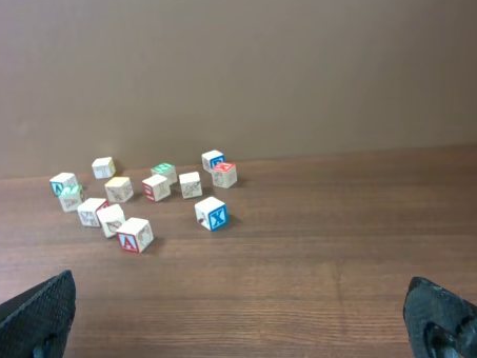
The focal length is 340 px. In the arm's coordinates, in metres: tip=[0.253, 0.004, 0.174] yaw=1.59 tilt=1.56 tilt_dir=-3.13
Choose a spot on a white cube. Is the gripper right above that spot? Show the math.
White cube: pixel (212, 209)
Where the gripper would land: below the image
Gap right in the image ≈ -0.053 m
Gap up in the image ≈ 0.309 m
Image right, in the arm's axes = (cos(yaw), sin(yaw)) = (cos(1.59), sin(1.59)) = (-0.019, 1.000)
Image up, in the arm's axes = (-sin(yaw), cos(yaw)) = (-1.000, -0.019)
Move = gap right × image right + gap up × image up = -0.053 × (-0.019, 1.000) + 0.309 × (-1.000, -0.019) = (-0.308, -0.059) m
Goal = tip + move = (0.253, 0.004) + (-0.308, -0.059) = (-0.055, -0.055) m
Length of the move = √((-0.308)² + (-0.059)²) = 0.314 m
Lined up (within 0.02 m)? 0.314 ≥ 0.02, so no
